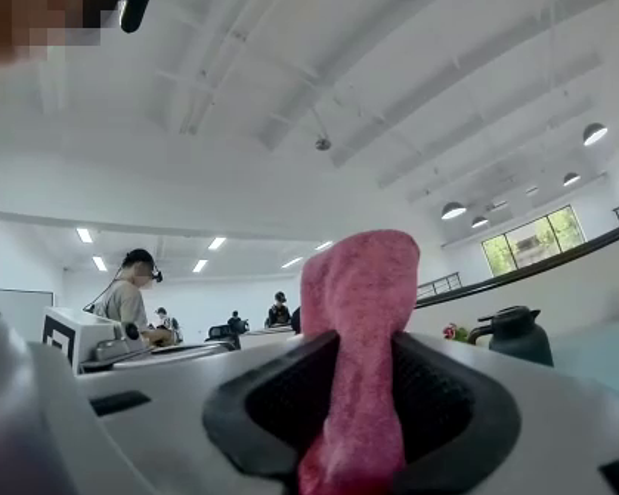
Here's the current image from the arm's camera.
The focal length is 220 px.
Of the pair pixel column 343, row 160 and pixel column 172, row 300, the one farther out is pixel column 172, row 300.
Looking through the camera, pixel column 556, row 229 is about 3.51 meters away.
The direct distance between pixel column 556, row 229 and pixel column 575, row 225 works out to 0.54 meters.
Pixel column 315, row 14 sits 1.52 meters from the camera.
